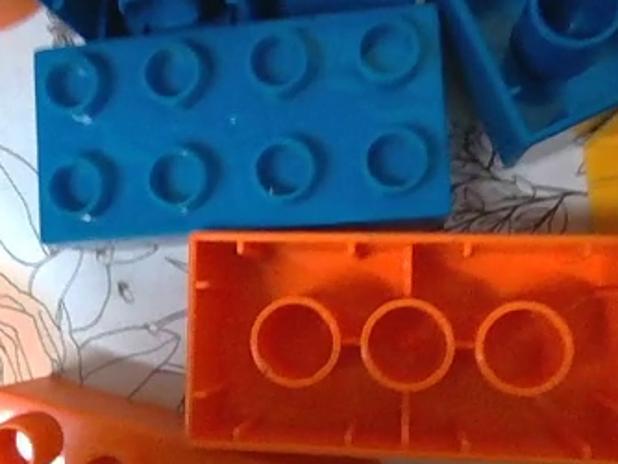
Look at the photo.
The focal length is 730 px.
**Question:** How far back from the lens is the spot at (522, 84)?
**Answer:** 11.5 cm

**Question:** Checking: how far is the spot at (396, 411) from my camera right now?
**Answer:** 10.6 cm

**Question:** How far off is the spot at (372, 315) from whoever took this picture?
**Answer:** 10.2 cm

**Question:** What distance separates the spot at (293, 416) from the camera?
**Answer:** 10.8 cm

